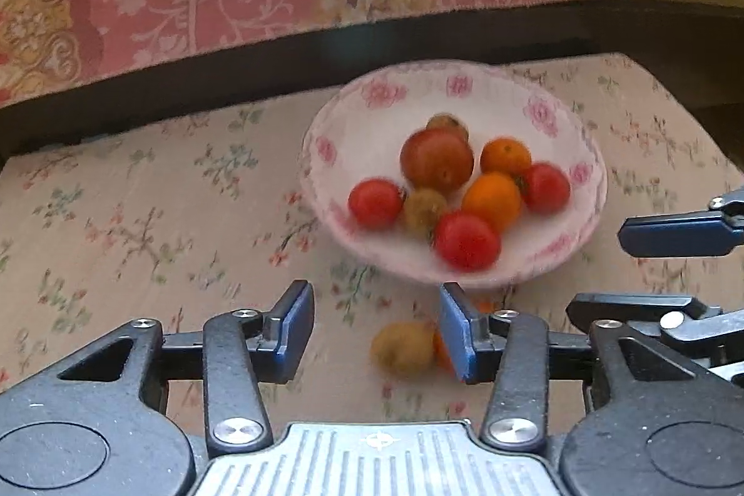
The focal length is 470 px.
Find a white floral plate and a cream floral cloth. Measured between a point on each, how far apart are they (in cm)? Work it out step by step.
White floral plate: pixel (353, 142), depth ~ 30.0 cm
Cream floral cloth: pixel (179, 221), depth ~ 27.2 cm
Offset across the image ~ 11.8 cm
Depth offset = 30.0 - 27.2 = 2.8 cm
Distance = sqrt(offset across the image**2 + depth offset**2) = sqrt(11.8**2 + 2.8**2) = 12.1 cm
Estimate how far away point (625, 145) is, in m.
0.317
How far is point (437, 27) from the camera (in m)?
0.350
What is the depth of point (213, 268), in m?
0.250
